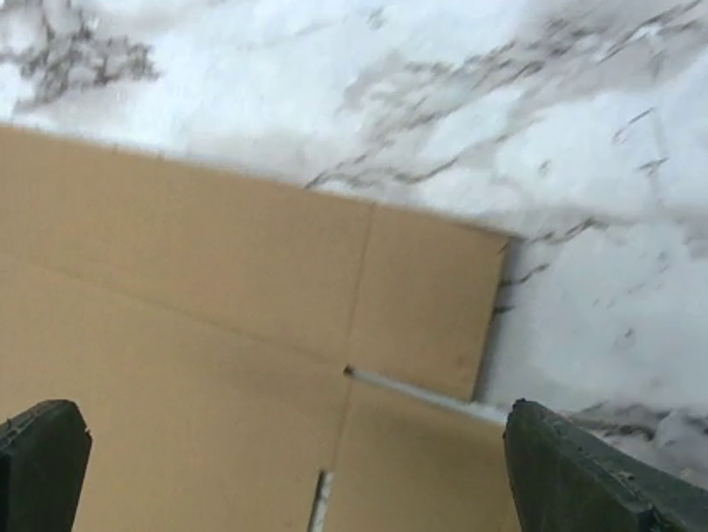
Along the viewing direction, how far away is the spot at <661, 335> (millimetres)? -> Approximately 174 millimetres.
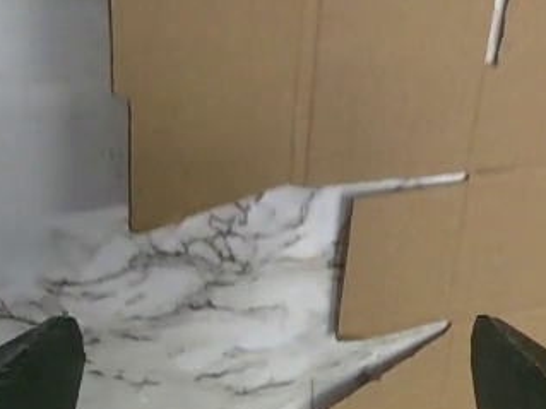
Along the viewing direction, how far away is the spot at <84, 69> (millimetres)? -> Approximately 156 millimetres.
